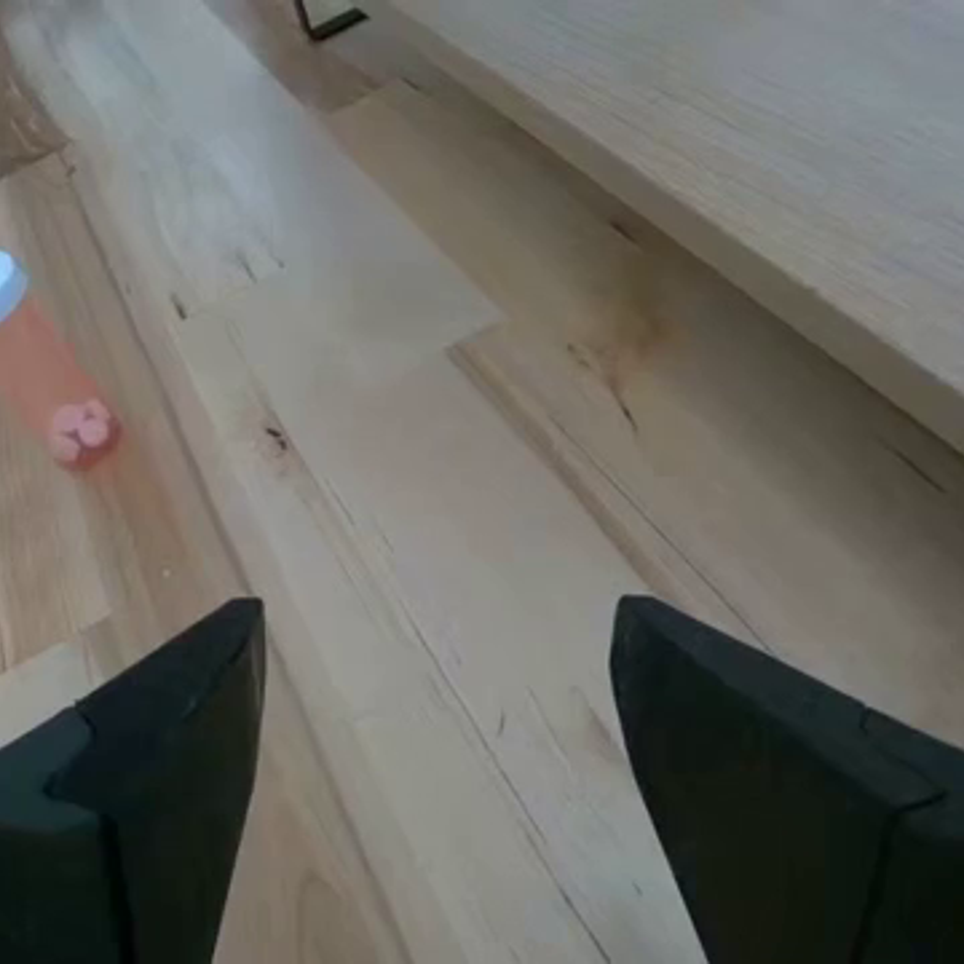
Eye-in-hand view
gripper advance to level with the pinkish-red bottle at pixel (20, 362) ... 135 millimeters
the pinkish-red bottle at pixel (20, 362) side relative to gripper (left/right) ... left
